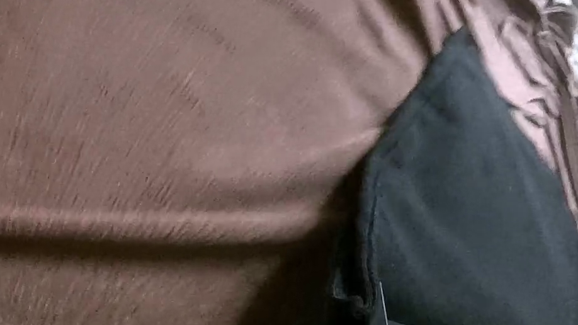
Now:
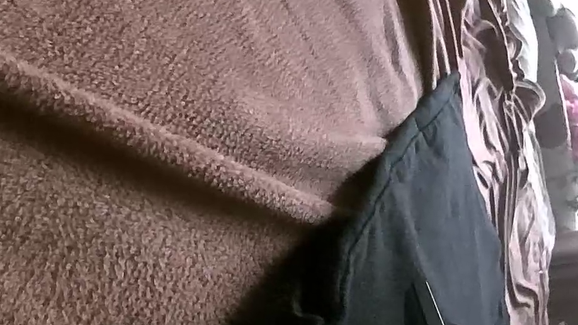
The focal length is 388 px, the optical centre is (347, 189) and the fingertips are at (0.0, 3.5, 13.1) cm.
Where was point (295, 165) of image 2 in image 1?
[270, 193]
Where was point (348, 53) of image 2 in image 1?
[317, 63]
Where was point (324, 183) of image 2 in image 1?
[308, 197]
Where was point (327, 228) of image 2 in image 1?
[315, 237]
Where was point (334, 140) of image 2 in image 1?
[311, 154]
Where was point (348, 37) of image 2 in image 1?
[314, 46]
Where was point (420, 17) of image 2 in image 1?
out of view
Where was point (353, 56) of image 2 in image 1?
[324, 62]
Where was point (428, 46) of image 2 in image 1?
[418, 14]
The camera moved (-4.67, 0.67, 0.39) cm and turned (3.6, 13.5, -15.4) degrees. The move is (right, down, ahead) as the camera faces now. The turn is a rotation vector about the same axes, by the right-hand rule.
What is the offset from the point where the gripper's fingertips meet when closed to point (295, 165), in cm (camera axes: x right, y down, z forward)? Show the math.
Match in image 1: (270, 193)
Lens distortion: small
Without the rotation = (270, 193) rotated by (-3.6, -13.5, 15.4) degrees = (168, 183)
Disparity in x = 168 - 295 = -127 px
Pixels from centre = 168 - 347 = -179 px
Depth = (focal length * move right - pixels from centre * move ahead) / disparity = (388 * (-4.67) - (-179) * 0.39) / (-127) = (-1811.96 - (-69.81)) / (-127) = -1742.15 / (-127) = 13.7 cm
Right of the camera = (x - centre x) * depth / focal length = (295 - 347) * 13.7 / 388 = -1.8 cm
Down from the camera = (y - centre y) * depth / focal length = (165 - 189) * 13.7 / 388 = -0.8 cm
From the fingertips = (right, down, depth) - fingertips = (-1.8, -0.8, 13.7) - (0.0, 3.5, 13.1) = (-1.8, -4.3, 0.6) cm
Would the fingertips close on that exact spot? no
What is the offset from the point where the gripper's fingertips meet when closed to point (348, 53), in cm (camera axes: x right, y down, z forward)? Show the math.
Match in image 1: (317, 63)
Lens distortion: small
Without the rotation = (317, 63) rotated by (-3.6, -13.5, 15.4) degrees = (257, 69)
Disparity in x = 257 - 348 = -91 px
Pixels from centre = 257 - 347 = -90 px
Depth = (focal length * move right - pixels from centre * move ahead) / disparity = (388 * (-4.67) - (-90) * 0.39) / (-91) = (-1811.96 - (-35.1)) / (-91) = -1776.86 / (-91) = 19.5 cm
Right of the camera ~ 0.1 cm
Down from the camera ~ -7.1 cm
From the fingertips = (right, down, depth) - fingertips = (0.1, -7.1, 19.5) - (0.0, 3.5, 13.1) = (0.1, -10.6, 6.4) cm
Would the fingertips close on that exact spot? no
